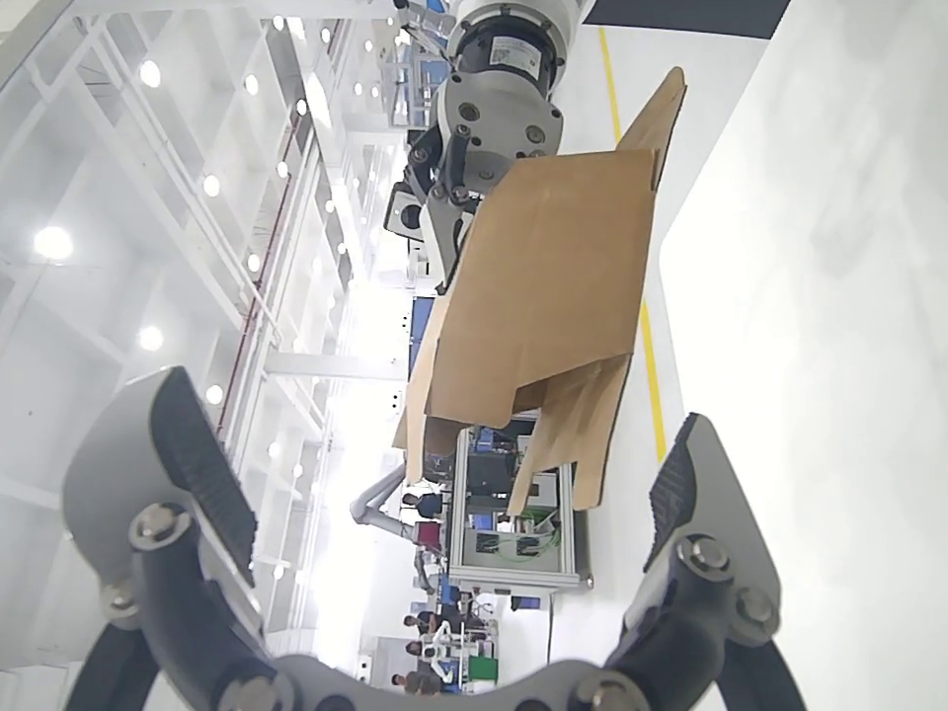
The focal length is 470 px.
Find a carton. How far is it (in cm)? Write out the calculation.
Location: (554, 277)
Opposite edges: (459, 262), (641, 303)
Apparent size = √((641 − 459)² + (303 − 262)²) = 187 px
True size ≈ 8.0 cm
Distance from the camera = focal length × true size ÷ apparent size = 470 × 8.0 ÷ 187 = 20.1 cm
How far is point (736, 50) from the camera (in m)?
1.64
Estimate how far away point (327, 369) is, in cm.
708.6
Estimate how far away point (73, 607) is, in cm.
453.8
